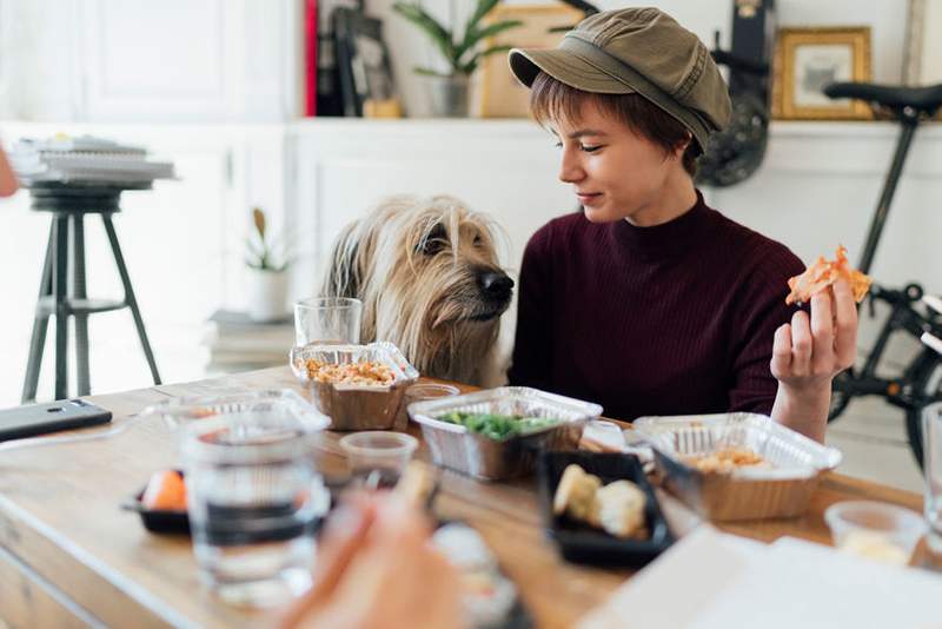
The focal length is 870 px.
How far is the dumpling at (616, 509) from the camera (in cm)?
92.0
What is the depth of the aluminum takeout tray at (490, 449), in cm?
114.9
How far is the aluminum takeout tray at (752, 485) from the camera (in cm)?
104.9
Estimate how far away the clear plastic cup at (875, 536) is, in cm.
93.8
